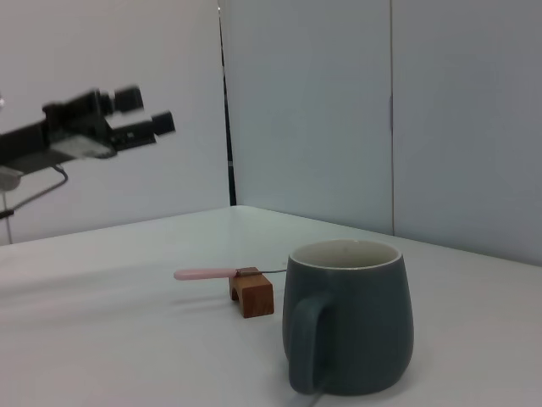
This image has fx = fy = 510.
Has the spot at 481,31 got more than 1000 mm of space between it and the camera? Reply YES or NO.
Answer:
NO
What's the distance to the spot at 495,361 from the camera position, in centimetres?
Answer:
38.1 cm
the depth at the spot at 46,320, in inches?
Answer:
19.5 in
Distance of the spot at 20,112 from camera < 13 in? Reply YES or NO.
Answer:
NO
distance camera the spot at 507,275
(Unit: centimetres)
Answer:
56.6 cm
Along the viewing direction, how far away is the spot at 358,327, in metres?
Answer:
0.326 m
